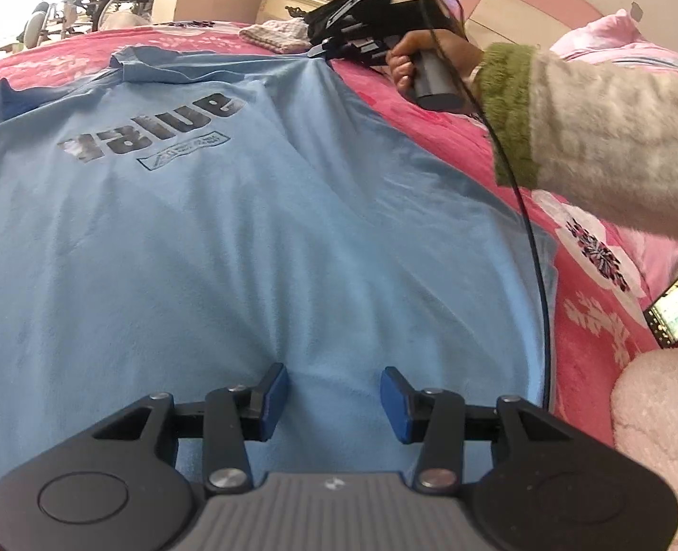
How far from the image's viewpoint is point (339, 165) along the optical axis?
0.970ft

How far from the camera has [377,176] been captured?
0.996 feet

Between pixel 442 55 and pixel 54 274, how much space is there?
321mm

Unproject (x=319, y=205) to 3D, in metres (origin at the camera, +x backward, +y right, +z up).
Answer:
(-0.244, -0.014, 0.049)

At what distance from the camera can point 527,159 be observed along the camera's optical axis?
0.777ft

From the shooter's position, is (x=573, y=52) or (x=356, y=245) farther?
(x=573, y=52)

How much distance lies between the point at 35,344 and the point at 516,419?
0.191 meters

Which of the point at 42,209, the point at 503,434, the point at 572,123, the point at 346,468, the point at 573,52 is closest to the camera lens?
the point at 503,434

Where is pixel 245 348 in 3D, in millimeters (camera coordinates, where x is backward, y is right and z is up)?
(-158, -43, -33)

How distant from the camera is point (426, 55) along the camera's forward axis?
10.63 inches

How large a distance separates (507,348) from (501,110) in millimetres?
175

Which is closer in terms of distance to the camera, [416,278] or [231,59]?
[416,278]

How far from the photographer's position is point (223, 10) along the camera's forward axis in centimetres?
128.2

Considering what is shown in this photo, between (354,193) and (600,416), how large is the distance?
0.267m

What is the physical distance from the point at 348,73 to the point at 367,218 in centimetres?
42.9

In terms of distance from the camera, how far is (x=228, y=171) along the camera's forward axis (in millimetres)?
242

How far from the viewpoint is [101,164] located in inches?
8.16

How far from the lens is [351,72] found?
0.565 m

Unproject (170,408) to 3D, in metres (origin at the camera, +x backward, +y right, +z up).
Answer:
(-0.085, -0.046, -0.036)

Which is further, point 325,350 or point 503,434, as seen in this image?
point 325,350

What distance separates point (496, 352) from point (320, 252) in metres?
0.128

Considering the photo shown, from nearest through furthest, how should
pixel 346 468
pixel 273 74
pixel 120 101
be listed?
pixel 346 468 → pixel 120 101 → pixel 273 74

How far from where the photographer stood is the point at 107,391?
12.1cm
